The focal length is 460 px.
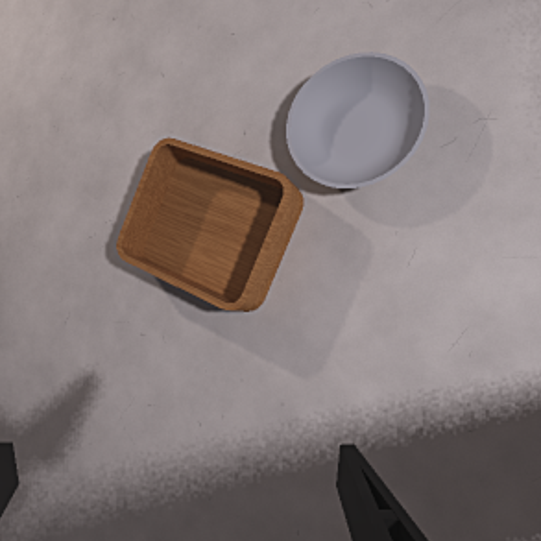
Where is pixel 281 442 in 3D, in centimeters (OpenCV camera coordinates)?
(0.7, 12.7, 33.8)

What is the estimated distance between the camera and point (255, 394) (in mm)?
348

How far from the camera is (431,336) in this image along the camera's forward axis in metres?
0.314

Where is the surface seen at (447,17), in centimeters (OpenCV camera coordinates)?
(12.1, -17.5, 33.4)

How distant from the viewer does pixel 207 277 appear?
14.50 inches

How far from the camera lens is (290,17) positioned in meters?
0.373

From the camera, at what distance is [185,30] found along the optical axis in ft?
1.330

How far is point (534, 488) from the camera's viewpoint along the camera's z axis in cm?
28.7

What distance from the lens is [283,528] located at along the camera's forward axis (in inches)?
13.00

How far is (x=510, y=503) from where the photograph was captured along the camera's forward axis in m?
0.290
